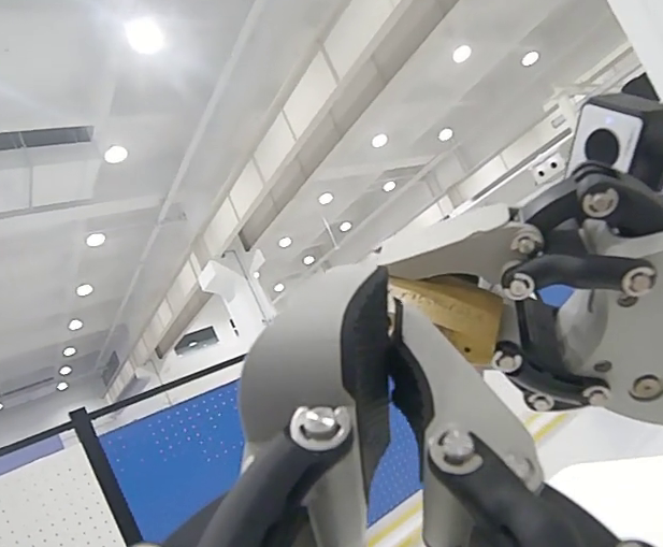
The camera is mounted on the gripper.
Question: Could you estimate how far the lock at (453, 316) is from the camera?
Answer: 17.0 cm

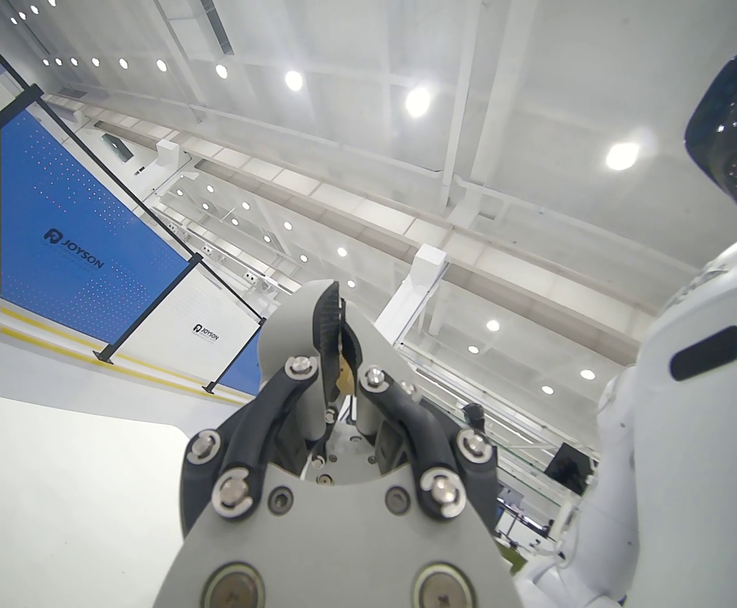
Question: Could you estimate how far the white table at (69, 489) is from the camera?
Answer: 31.7 cm

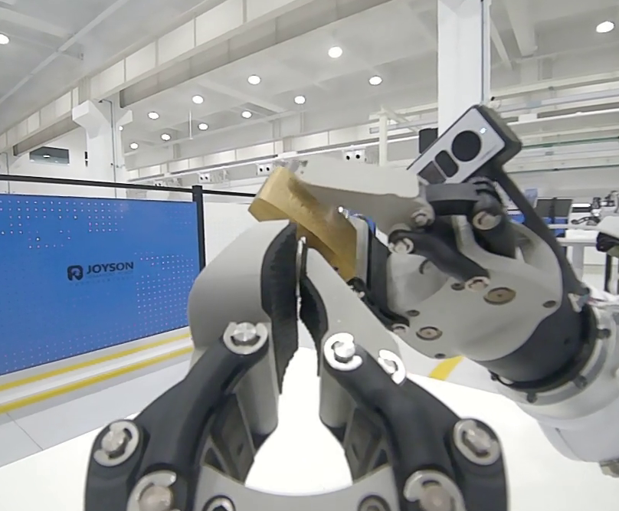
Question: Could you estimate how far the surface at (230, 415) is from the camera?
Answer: 8.6 cm

